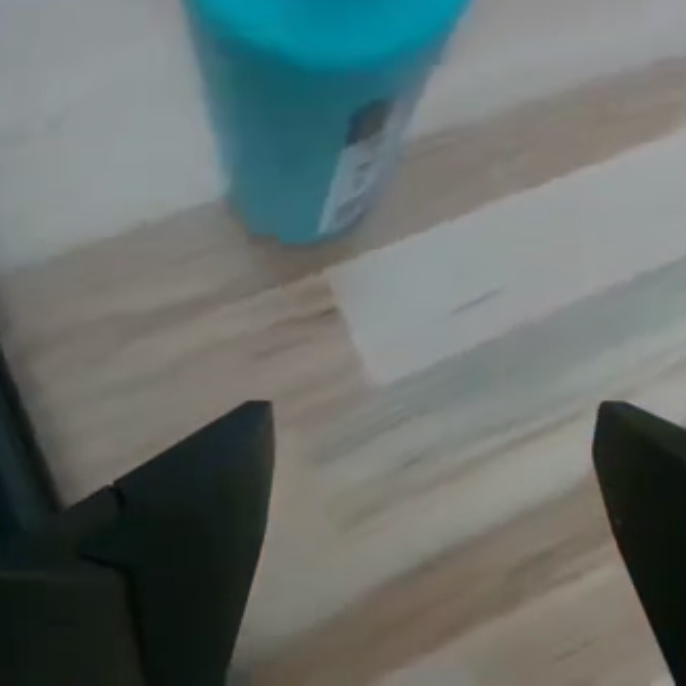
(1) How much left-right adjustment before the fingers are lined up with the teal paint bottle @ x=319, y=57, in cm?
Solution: Approximately 2.0cm left.
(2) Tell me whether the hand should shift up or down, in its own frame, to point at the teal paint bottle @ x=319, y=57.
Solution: Move the gripper up.
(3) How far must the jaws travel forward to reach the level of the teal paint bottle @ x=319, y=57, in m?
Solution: It's 0.008m.
